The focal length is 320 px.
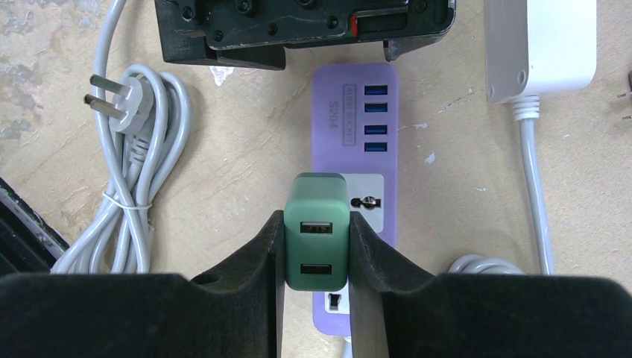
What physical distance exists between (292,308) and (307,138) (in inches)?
4.65

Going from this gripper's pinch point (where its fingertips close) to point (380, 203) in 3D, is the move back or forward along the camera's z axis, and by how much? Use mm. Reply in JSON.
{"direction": "forward", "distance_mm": 33}

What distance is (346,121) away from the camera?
182 millimetres

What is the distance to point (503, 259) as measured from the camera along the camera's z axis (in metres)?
0.206

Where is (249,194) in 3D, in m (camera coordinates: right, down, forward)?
(-0.050, 0.007, 0.224)

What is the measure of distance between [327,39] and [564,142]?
0.172m

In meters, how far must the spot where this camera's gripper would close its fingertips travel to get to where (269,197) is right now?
0.081

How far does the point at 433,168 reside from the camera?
207mm

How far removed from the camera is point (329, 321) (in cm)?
19.4

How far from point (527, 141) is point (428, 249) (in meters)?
0.086

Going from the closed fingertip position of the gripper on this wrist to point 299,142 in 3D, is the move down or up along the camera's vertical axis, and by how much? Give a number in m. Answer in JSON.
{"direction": "up", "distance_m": 0.043}

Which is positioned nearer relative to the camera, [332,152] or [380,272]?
[380,272]

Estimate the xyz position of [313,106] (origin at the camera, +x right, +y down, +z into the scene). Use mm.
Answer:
(-5, -44, 183)

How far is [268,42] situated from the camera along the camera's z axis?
10.8 cm

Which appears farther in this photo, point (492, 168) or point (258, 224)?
point (258, 224)

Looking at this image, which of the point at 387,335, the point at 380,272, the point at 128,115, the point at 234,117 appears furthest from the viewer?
the point at 234,117

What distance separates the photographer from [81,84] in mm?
234

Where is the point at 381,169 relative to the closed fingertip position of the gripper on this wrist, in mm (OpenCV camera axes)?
(35, -23, 32)

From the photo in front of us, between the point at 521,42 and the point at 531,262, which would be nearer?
the point at 521,42

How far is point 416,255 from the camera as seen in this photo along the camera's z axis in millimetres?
213

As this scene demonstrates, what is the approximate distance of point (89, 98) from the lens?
7.27 inches

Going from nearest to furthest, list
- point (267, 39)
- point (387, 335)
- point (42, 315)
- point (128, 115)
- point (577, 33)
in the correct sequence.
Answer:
point (42, 315) < point (387, 335) < point (267, 39) < point (577, 33) < point (128, 115)

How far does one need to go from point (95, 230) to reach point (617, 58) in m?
0.338

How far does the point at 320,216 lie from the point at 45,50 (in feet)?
0.845

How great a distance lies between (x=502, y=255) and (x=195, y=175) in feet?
0.697

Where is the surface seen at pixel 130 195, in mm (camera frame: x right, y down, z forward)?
(-128, 7, 214)

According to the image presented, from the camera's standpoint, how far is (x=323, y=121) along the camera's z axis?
183 mm
